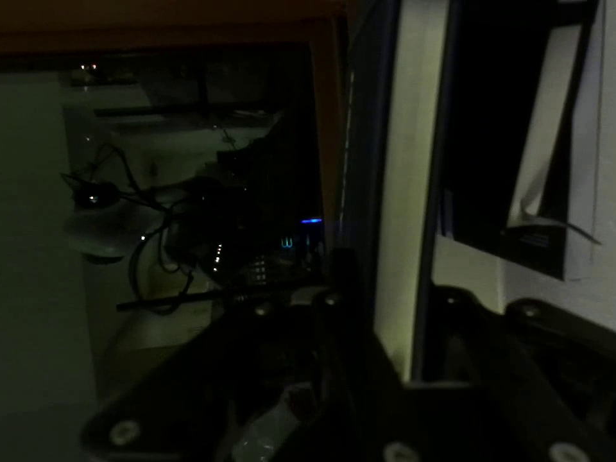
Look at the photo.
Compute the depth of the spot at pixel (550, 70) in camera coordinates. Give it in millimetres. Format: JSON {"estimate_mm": 151}
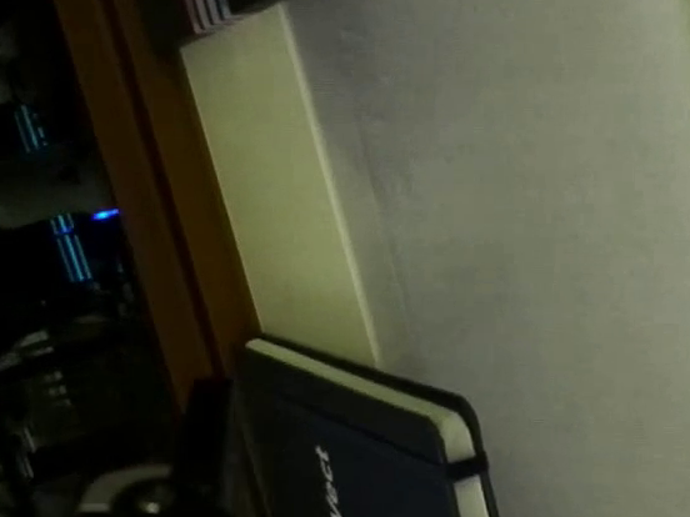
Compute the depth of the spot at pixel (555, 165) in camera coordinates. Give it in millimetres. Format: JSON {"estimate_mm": 372}
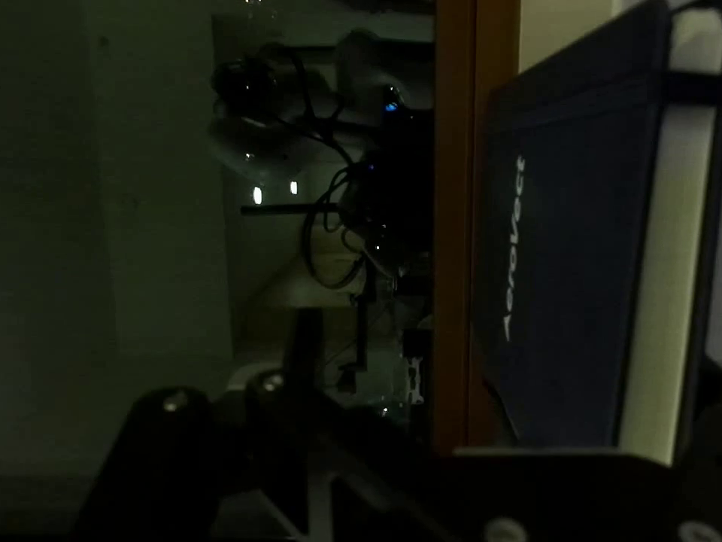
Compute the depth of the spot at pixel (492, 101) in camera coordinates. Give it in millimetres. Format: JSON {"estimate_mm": 286}
